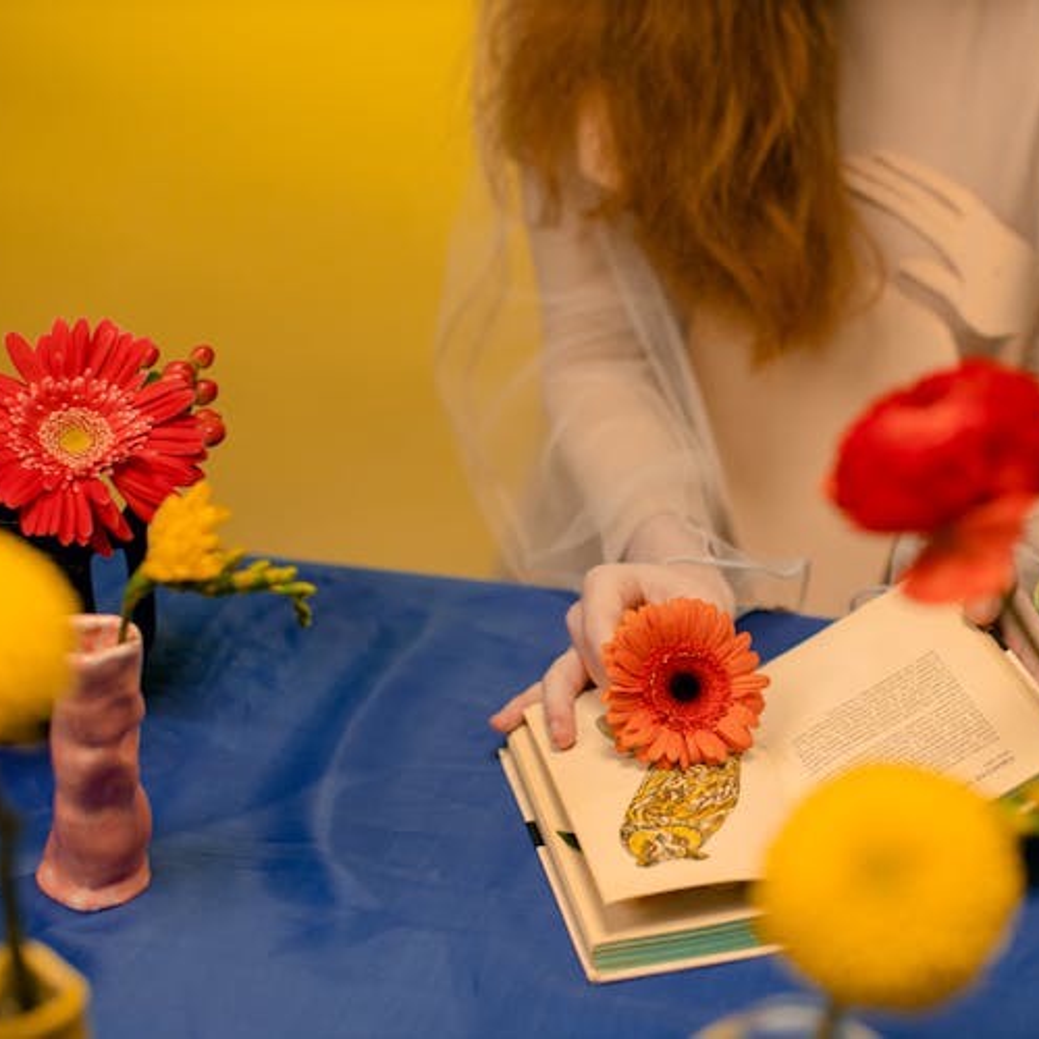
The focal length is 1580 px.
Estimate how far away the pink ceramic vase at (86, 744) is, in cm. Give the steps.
Opposite edges: (103, 614), (92, 911)
Actual size: about 14.6 cm
Size in pixels = sqrt((103 - 92)^2 + (911 - 614)^2) = 297 px
Distance from the camera = focal length * actual size / size in pixels = 1580 * 14.6 / 297 = 77.7 cm
